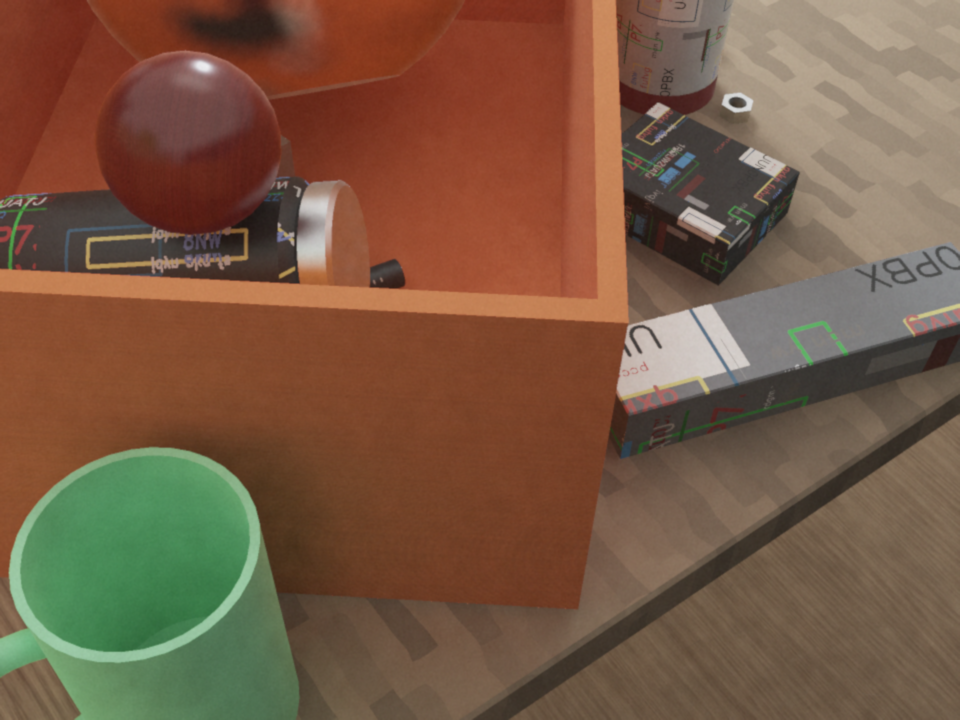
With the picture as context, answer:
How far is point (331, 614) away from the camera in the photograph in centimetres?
45.1

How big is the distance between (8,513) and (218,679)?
12.6 centimetres

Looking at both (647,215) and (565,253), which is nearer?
(565,253)

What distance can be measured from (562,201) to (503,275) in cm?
5.6

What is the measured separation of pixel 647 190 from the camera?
0.567 metres

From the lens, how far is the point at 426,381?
0.347m

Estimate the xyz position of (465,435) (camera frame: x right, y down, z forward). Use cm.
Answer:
(-0.5, 2.4, 36.7)

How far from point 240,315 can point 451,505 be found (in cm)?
11.2

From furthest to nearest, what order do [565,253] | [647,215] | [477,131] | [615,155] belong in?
[477,131] → [647,215] → [565,253] → [615,155]

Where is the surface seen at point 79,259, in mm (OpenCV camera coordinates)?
(-158, -40, 454)

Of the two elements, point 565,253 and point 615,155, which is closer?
point 615,155

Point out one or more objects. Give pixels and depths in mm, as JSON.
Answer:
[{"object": "nut", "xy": [736, 108], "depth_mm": 644}, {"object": "ball", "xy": [188, 143], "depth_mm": 394}]

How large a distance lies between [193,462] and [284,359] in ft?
0.158

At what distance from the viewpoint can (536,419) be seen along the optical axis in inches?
14.12

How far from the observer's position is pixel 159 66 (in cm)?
40.2

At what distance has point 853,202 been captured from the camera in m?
0.609

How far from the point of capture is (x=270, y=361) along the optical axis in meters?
0.344

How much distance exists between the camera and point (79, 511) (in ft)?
1.194
